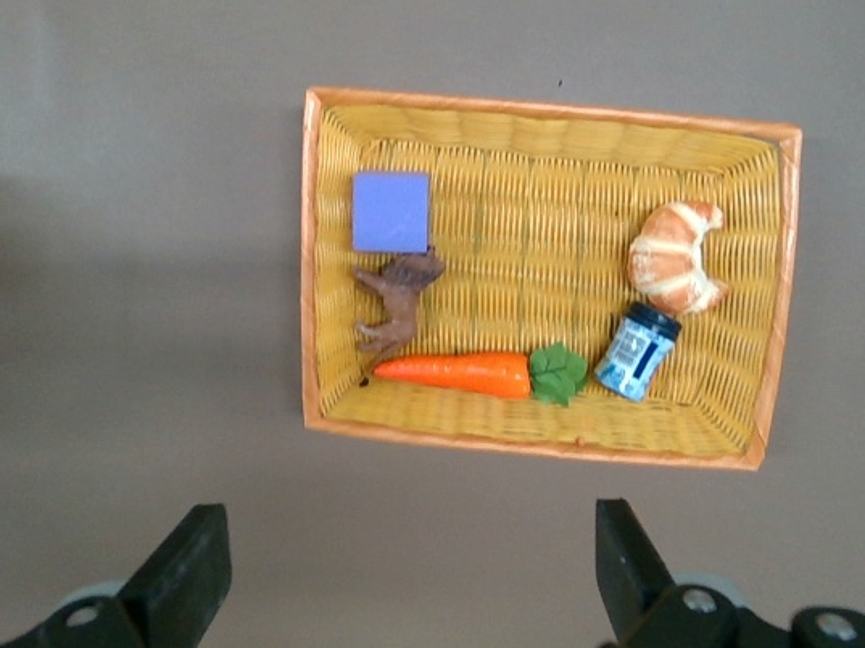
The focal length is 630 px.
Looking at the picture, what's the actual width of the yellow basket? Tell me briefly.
About 0.396 m, judging by the image.
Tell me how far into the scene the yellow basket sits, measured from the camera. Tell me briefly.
The depth is 0.555 m.
